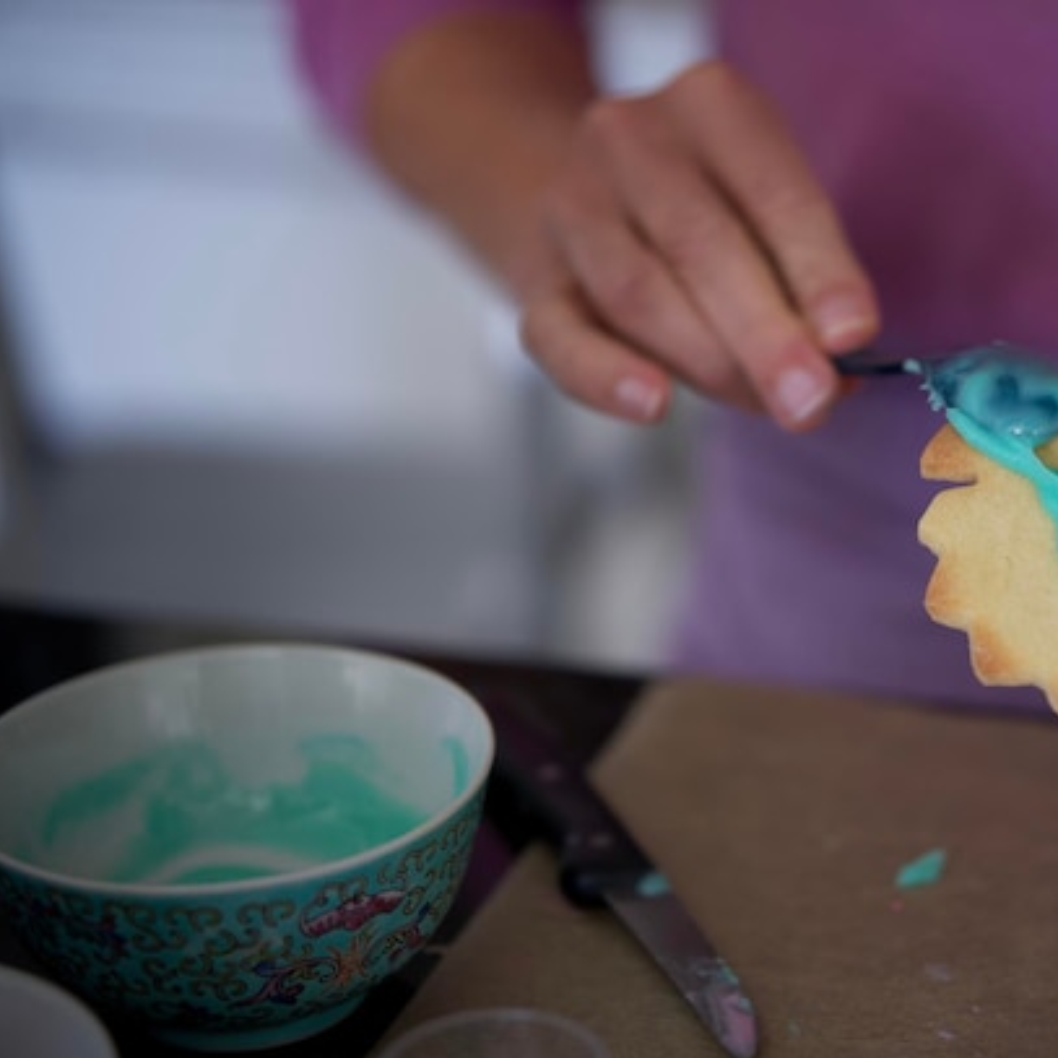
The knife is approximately 1.9 cm in width.
